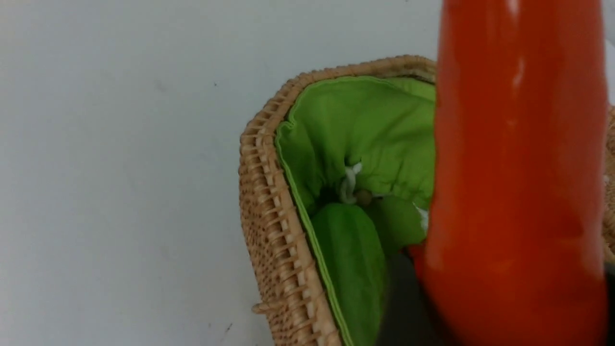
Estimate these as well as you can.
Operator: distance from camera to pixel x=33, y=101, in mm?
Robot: 401 mm
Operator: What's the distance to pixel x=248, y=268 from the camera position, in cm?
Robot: 33.0 cm
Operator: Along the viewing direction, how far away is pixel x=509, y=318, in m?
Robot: 0.078 m
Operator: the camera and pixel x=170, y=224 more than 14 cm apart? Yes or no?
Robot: yes
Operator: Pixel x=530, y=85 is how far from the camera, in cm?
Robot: 7.0 cm
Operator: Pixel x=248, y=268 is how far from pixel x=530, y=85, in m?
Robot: 0.286 m
